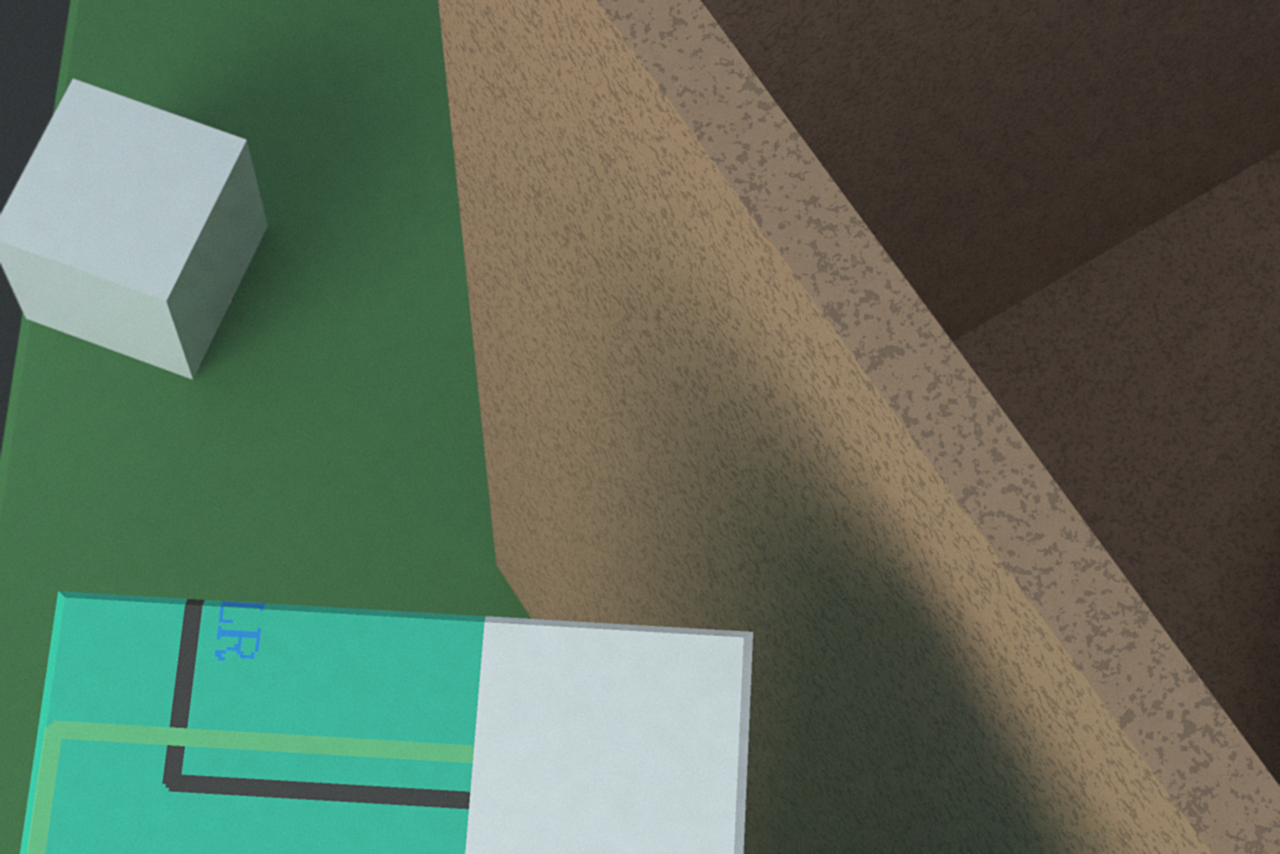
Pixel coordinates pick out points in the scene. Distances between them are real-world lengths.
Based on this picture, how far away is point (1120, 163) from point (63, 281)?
0.170 m

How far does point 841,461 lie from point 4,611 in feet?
0.780

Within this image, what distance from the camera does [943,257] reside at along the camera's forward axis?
1.402 feet

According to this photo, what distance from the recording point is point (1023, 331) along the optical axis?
1.532 feet

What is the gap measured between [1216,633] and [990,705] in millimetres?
213

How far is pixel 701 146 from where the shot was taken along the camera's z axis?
0.770 feet

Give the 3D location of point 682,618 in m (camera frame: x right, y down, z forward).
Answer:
(0.005, 0.024, 0.343)

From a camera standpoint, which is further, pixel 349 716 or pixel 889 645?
pixel 889 645

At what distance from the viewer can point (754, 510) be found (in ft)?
0.928

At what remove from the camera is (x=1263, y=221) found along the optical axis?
18.73 inches

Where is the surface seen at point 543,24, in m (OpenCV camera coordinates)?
(-0.009, -0.038, 0.259)

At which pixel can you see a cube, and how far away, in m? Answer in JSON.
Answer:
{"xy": [132, 228], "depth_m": 0.441}

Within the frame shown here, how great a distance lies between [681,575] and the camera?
1.083ft

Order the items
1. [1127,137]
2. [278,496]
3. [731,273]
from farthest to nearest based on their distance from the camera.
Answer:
[278,496], [1127,137], [731,273]

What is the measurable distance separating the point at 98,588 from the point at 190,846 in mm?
233

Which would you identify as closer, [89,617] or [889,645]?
[89,617]

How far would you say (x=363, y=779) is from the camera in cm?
22.5

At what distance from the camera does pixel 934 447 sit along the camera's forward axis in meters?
0.224
